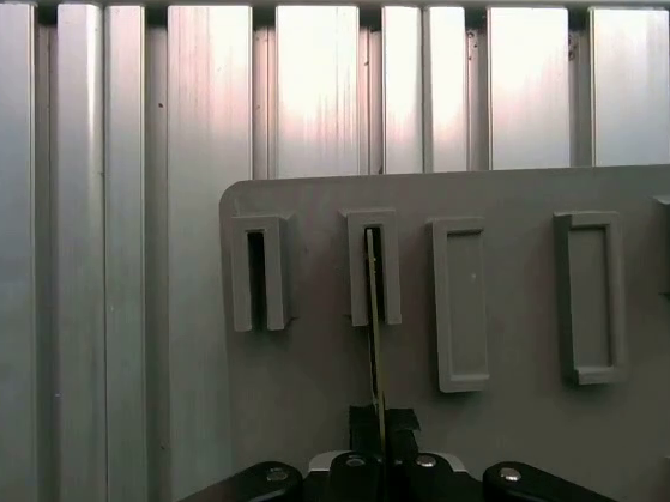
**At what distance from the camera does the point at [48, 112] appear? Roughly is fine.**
approximately 18 cm

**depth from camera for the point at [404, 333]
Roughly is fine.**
approximately 17 cm

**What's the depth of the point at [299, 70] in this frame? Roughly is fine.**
approximately 18 cm

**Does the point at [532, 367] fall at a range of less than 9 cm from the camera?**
no

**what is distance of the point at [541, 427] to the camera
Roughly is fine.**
approximately 17 cm

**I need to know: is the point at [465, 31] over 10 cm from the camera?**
yes

